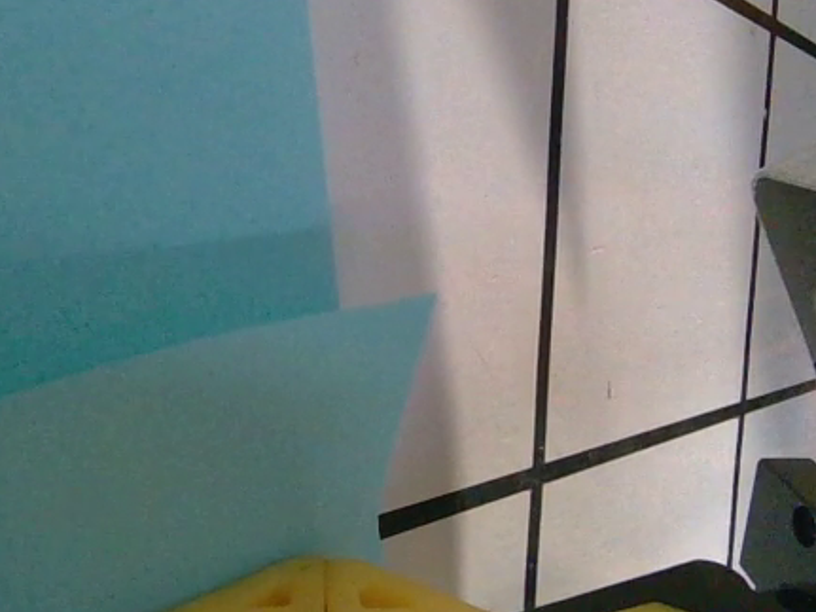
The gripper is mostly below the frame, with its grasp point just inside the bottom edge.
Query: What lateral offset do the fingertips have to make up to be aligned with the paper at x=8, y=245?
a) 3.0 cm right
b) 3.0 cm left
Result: b) 3.0 cm left
